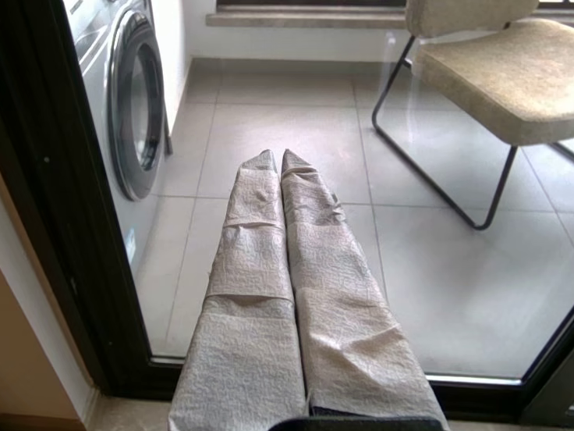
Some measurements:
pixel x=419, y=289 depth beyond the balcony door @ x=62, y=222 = 49.3 centimetres
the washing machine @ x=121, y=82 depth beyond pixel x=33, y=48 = 48.7 centimetres
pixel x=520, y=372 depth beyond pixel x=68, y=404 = 32.0 centimetres
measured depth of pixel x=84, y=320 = 100.8 centimetres
